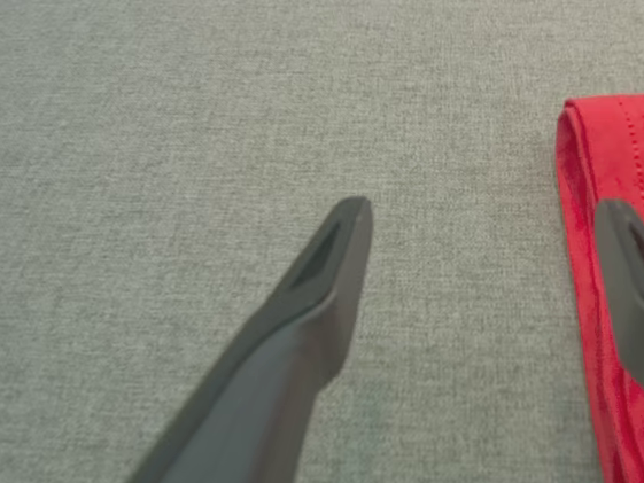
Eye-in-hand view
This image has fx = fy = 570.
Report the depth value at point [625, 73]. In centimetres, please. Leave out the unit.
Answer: 17.5
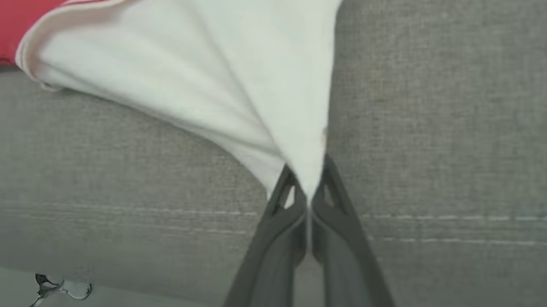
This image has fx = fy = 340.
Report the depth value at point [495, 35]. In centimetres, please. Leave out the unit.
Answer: 9.7
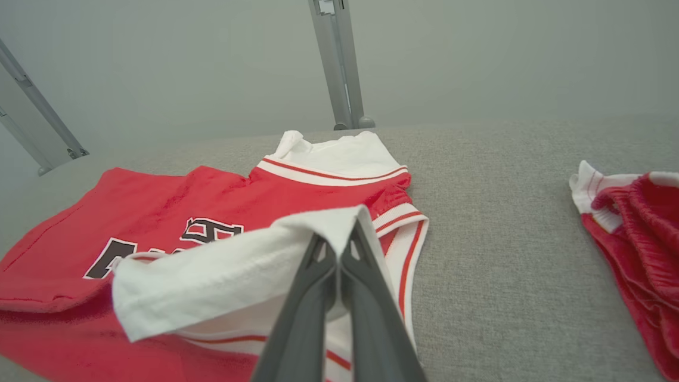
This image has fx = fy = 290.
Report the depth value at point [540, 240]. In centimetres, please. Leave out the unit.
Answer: 19.9
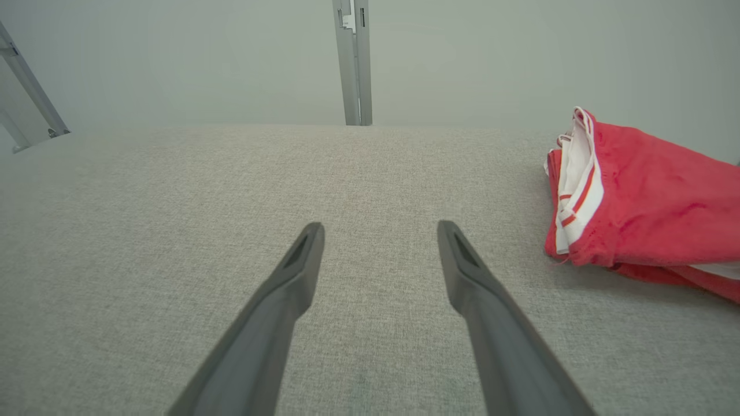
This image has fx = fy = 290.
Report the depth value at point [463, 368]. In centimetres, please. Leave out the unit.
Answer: 15.6
